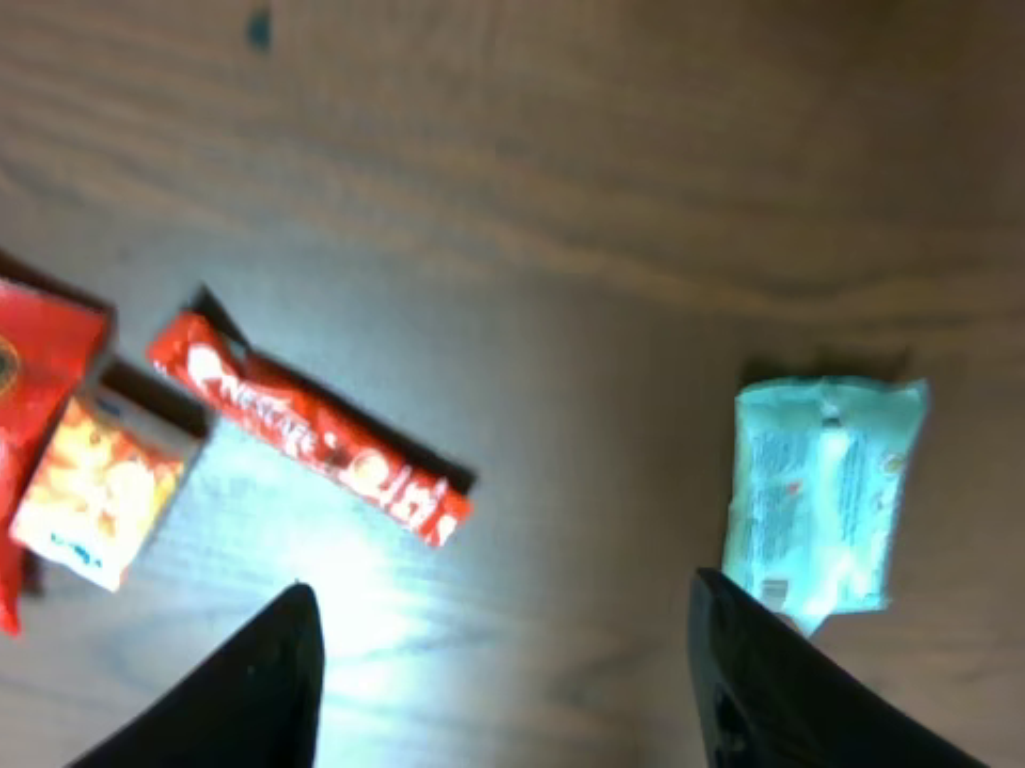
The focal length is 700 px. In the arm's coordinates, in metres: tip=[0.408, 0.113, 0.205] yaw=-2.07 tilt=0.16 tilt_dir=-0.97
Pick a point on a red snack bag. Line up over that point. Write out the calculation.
Red snack bag: pixel (250, 387)
Going straight down, the gripper lands at: (456, 322)
Error right in the picture ≈ -0.089 m
Error up in the picture ≈ -0.027 m
Picture right, in the arm's axes = (cos(yaw), sin(yaw)) = (cos(-2.07), sin(-2.07)) = (-0.479, -0.878)
Picture up, in the arm's axes = (-sin(yaw), cos(yaw)) = (0.878, -0.479)
Move = error right · picture right + error up · picture up = -0.089 · (-0.479, -0.878) + (-0.027) · (0.878, -0.479) = (0.019, 0.091) m
Target = tip + move = (0.408, 0.113) + (0.019, 0.091) = (0.427, 0.204) m
Length of the move = √(0.019² + 0.091²) = 0.093 m
Lined up already (within 0.02 m)? 0.093 ≥ 0.02, so no
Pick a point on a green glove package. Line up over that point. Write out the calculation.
Green glove package: pixel (825, 427)
Going straight down, the gripper lands at: (456, 322)
Error right in the picture ≈ 0.159 m
Error up in the picture ≈ -0.042 m
Picture right, in the arm's axes = (cos(yaw), sin(yaw)) = (cos(-2.07), sin(-2.07)) = (-0.479, -0.878)
Picture up, in the arm's axes = (-sin(yaw), cos(yaw)) = (0.878, -0.479)
Move = error right · picture right + error up · picture up = 0.159 · (-0.479, -0.878) + (-0.042) · (0.878, -0.479) = (-0.113, -0.119) m
Target = tip + move = (0.408, 0.113) + (-0.113, -0.119) = (0.295, -0.006) m
Length of the move = √((-0.113)² + (-0.119)²) = 0.164 m
Lined up already (within 0.02 m)? 0.164 ≥ 0.02, so no
